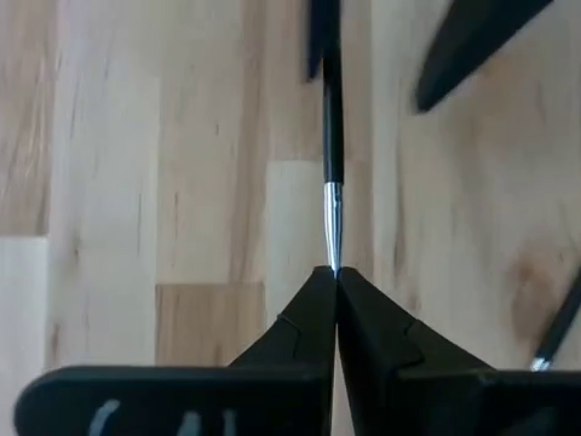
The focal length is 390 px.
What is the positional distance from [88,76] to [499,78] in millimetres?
170

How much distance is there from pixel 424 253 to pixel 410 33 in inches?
3.61

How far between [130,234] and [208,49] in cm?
8.2

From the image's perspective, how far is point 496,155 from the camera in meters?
0.157

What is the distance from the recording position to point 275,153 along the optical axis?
16.0 centimetres

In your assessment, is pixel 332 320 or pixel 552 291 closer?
pixel 332 320

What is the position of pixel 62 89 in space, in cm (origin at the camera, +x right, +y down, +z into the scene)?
(-9.3, -5.3, 16.3)

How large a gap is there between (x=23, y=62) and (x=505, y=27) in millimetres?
179

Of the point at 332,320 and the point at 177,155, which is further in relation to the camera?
the point at 177,155

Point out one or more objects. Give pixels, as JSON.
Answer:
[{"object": "makeup brush", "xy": [332, 182]}]

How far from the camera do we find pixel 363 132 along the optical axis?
159 millimetres

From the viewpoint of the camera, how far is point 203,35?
16.4 cm

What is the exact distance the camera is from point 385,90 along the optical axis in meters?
0.160

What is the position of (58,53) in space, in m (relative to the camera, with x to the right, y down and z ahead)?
(-0.095, -0.068, 0.164)

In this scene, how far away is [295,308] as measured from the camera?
0.079 metres

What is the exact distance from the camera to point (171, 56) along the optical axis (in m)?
0.163

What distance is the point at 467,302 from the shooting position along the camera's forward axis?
153 mm

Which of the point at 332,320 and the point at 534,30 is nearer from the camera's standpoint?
the point at 332,320
